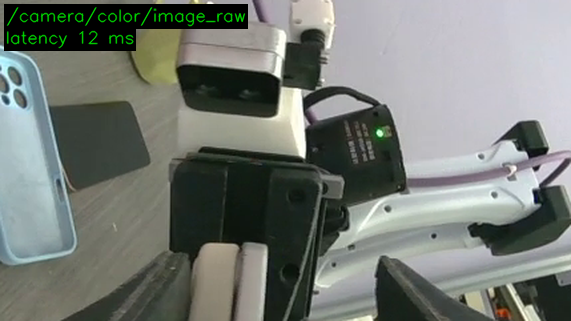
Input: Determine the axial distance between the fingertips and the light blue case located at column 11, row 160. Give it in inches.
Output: 7.4
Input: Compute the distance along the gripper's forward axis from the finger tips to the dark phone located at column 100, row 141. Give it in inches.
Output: 11.4
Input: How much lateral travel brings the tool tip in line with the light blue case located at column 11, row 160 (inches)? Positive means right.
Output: -8.1
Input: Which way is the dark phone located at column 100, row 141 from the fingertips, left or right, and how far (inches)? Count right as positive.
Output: -7.2
